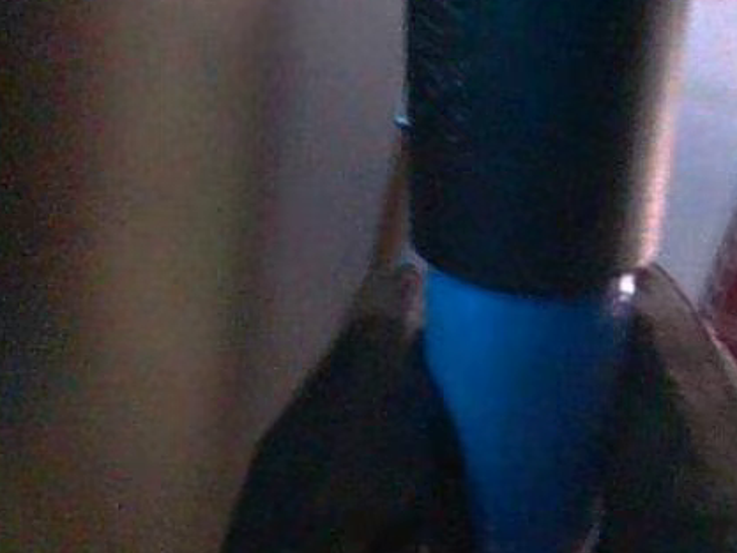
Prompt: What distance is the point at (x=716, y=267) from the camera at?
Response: 507 millimeters

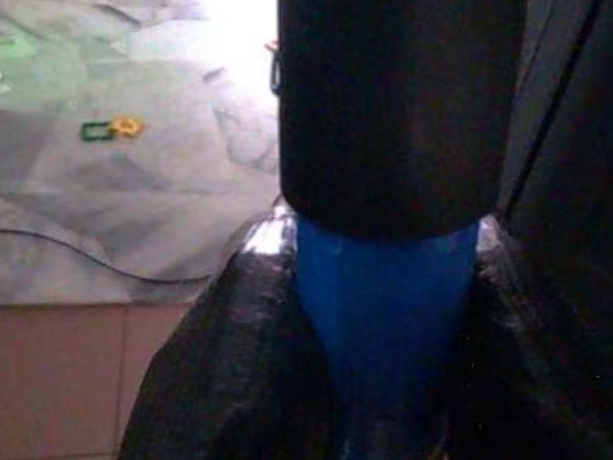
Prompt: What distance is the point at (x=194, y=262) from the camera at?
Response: 1185 millimeters

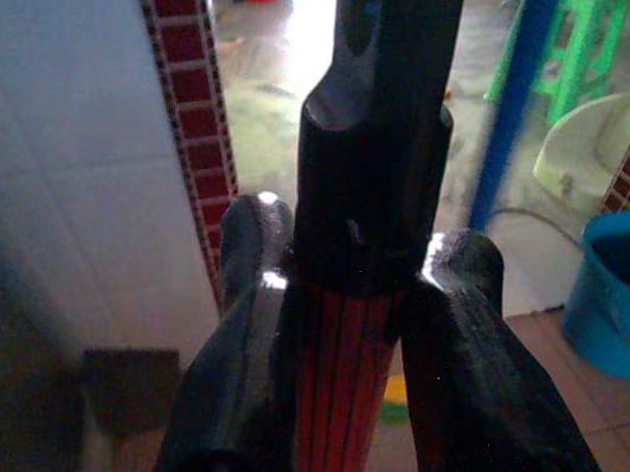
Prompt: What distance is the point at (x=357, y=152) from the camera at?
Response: 66 millimeters

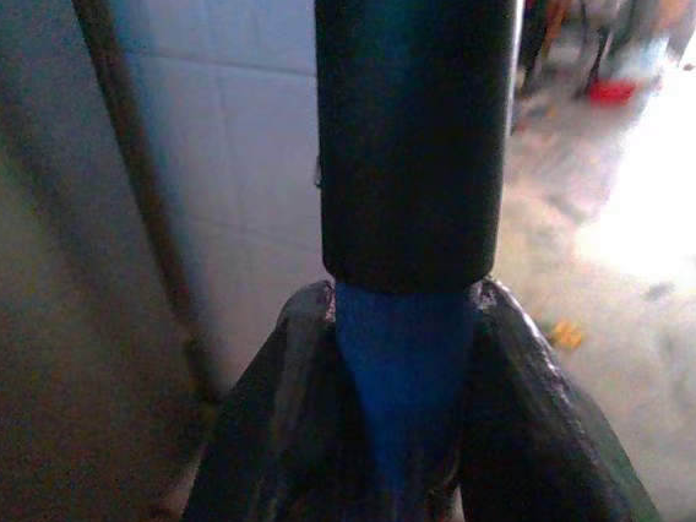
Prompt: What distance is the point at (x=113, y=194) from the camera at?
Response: 613 millimeters

